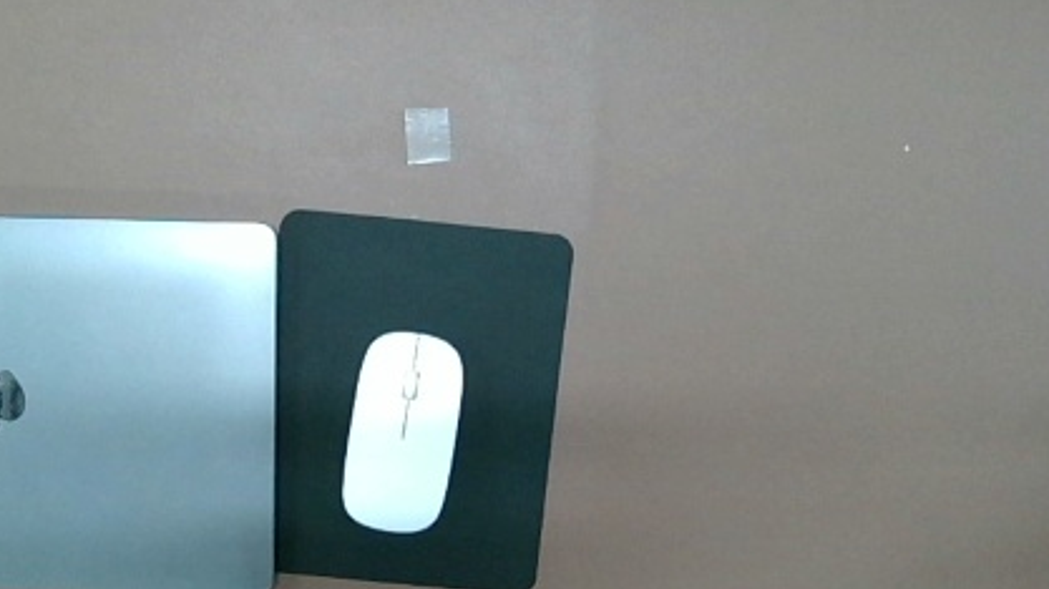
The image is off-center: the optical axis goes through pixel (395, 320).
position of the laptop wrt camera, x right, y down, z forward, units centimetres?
[-20.2, 4.6, 53.3]
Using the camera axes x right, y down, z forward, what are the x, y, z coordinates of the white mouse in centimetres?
[1.0, 2.9, 53.3]
